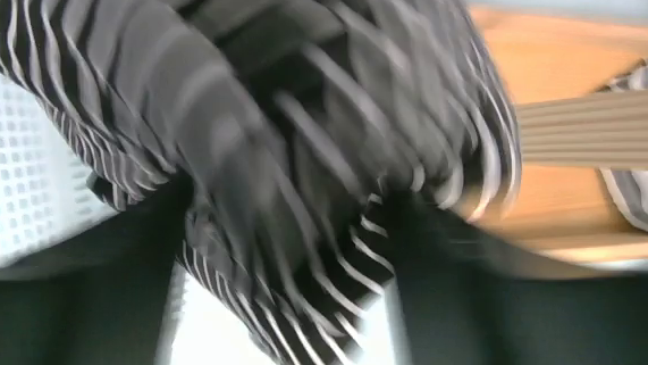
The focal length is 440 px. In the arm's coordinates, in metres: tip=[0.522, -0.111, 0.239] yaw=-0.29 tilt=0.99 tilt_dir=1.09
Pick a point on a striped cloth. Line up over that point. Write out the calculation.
Striped cloth: at (124, 3)
Going straight down, the gripper lands at: (283, 176)
Gap right in the image: about -0.051 m
Gap up in the image: about 0.053 m
Image right, in the arm's axes = (cos(yaw), sin(yaw)) = (cos(-0.29), sin(-0.29)) = (0.958, -0.286)
Image up, in the arm's axes = (-sin(yaw), cos(yaw)) = (0.286, 0.958)
Move = gap right * image right + gap up * image up = -0.051 * (0.958, -0.286) + 0.053 * (0.286, 0.958) = (-0.034, 0.065) m
Goal = tip + move = (0.522, -0.111) + (-0.034, 0.065) = (0.488, -0.046) m
Distance to move = sqrt((-0.034)^2 + 0.065^2) = 0.073 m
Already lined up (within 0.02 m)? 0.073 >= 0.02, so no
